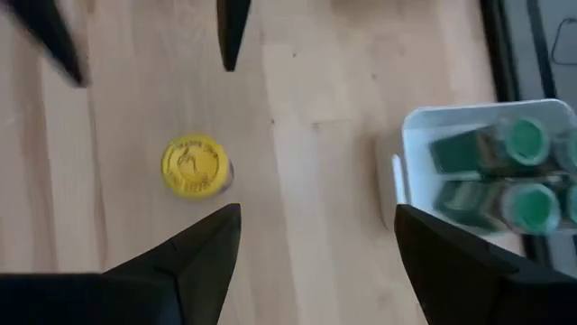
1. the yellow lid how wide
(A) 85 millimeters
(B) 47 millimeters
B
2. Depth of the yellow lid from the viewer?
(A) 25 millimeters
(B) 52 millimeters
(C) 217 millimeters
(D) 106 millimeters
C
